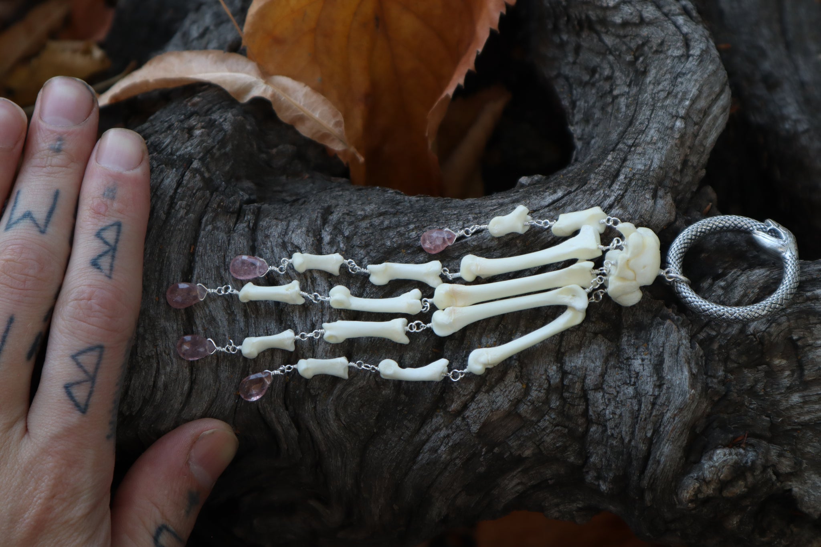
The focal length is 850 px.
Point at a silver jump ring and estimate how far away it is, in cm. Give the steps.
Location: (763, 239)
Opposite edges: (663, 271), (798, 266)
Apparent span = √((798 − 663)² + (271 − 266)²) = 135 px
Actual span ≈ 3.4 cm
Depth = focal length × actual span / apparent span = 850 × 3.4 / 135 = 21.4 cm
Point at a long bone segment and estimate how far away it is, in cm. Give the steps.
Location: (505, 306)
Opposite edges: (431, 322), (585, 293)
Apparent span = √((585 − 431)² + (322 − 293)²) = 157 px
Actual span ≈ 4.1 cm
Depth = focal length × actual span / apparent span = 850 × 4.1 / 157 = 22.2 cm
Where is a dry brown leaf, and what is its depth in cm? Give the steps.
Location: (242, 89)
Opposite edges: (136, 69), (340, 116)
Apparent span = √((340 − 136)² + (116 − 69)²) = 209 px
Actual span ≈ 6.2 cm
Depth = focal length × actual span / apparent span = 850 × 6.2 / 209 = 25.2 cm
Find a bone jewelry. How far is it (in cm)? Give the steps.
Location: (487, 298)
Opposite edges: (181, 338), (792, 249)
Apparent span = √((792 − 181)² + (338 − 249)²) = 617 px
Actual span ≈ 16.0 cm
Depth = focal length × actual span / apparent span = 850 × 16.0 / 617 = 22.0 cm
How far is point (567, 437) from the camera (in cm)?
21.7
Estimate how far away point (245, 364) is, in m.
0.227
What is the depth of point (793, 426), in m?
0.211
